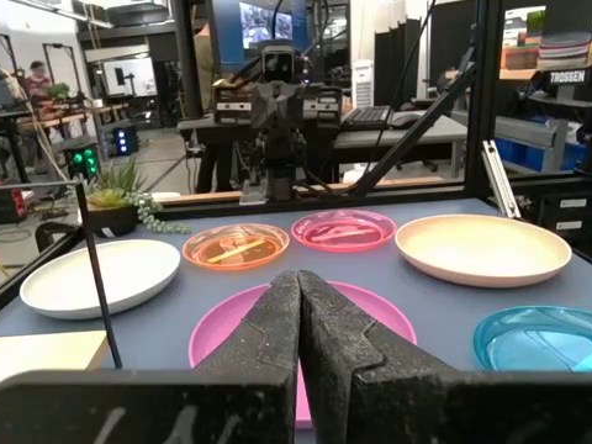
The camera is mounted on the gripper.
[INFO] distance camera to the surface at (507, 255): 0.52 m
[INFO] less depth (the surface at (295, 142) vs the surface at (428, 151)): The surface at (295, 142)
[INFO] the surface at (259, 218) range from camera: 0.73 m
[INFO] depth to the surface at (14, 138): 3.53 m
